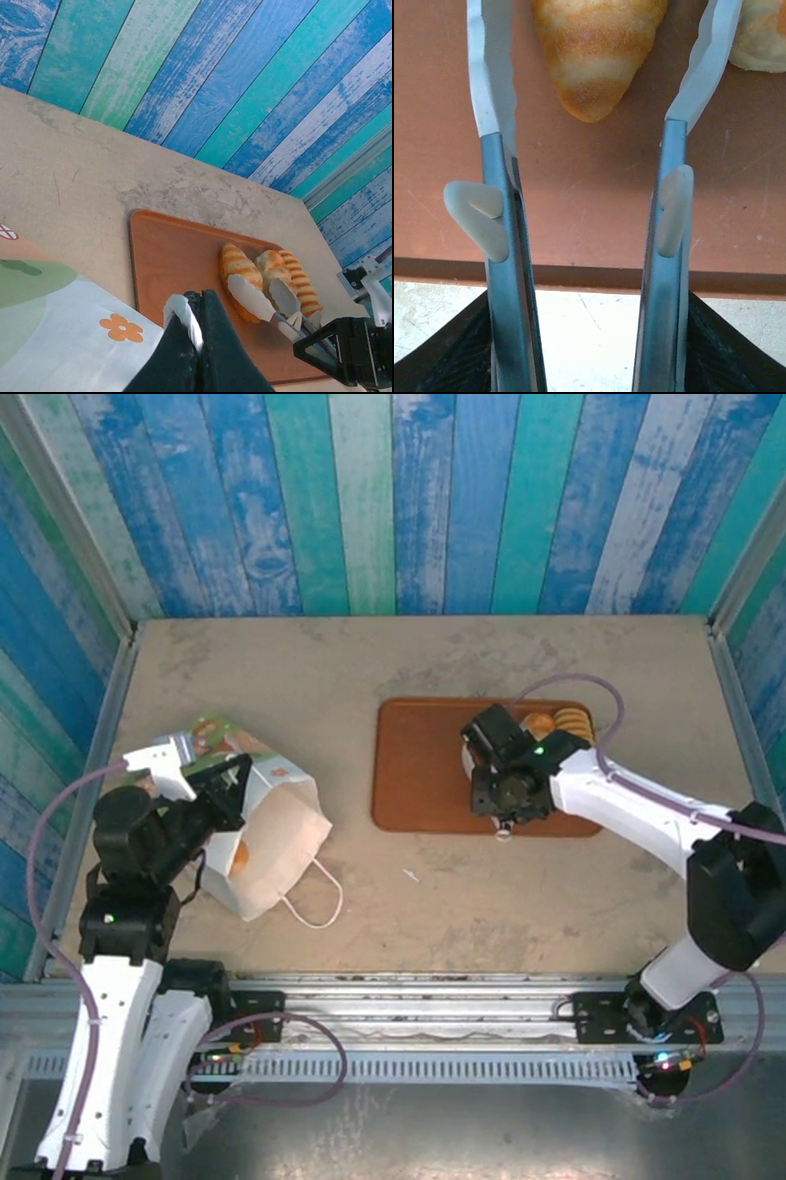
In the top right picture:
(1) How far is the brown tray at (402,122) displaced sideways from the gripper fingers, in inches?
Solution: Left by 4.0 inches.
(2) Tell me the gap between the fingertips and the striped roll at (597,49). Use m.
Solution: 0.100 meters.
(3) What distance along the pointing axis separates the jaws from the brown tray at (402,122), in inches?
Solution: 4.1 inches.
